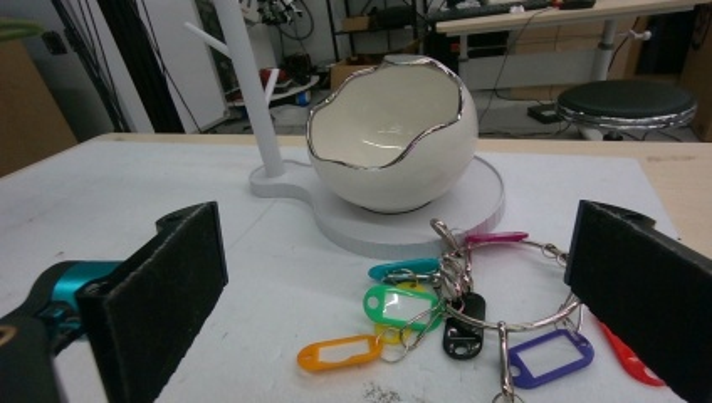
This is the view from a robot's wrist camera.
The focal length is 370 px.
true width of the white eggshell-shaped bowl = 125 millimeters
